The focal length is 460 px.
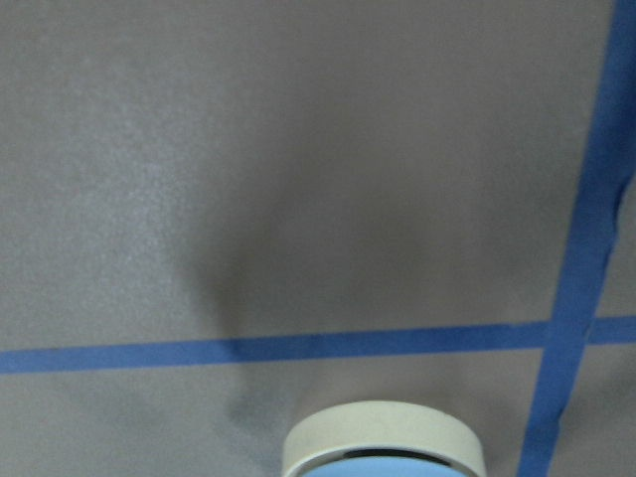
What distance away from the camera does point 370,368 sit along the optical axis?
13.9 centimetres

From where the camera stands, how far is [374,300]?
12.2cm

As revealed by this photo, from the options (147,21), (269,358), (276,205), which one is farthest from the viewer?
(269,358)

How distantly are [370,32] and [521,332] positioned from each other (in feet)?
0.29

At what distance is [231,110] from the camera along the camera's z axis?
0.301ft

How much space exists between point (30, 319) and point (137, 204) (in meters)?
0.06

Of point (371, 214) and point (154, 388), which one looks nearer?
point (371, 214)

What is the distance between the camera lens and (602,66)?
3.30 inches

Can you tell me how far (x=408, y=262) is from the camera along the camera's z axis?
0.11 meters

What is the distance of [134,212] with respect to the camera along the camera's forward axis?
0.11m

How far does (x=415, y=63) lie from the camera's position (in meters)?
0.08

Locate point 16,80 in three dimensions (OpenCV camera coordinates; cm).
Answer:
(-5.9, -3.1, 8.9)

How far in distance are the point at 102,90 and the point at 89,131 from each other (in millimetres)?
11

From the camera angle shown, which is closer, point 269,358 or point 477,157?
point 477,157

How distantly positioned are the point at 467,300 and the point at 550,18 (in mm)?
68

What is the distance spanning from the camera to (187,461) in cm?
17.9

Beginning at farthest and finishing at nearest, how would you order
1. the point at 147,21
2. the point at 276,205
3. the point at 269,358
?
1. the point at 269,358
2. the point at 276,205
3. the point at 147,21

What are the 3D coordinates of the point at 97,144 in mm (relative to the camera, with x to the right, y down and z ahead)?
(-47, -21, 99)

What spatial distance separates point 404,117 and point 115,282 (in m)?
0.09

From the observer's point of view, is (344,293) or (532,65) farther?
(344,293)

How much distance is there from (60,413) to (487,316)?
0.489ft

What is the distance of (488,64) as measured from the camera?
8.4 cm

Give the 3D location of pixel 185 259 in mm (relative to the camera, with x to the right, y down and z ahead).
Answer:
(-34, 5, 117)
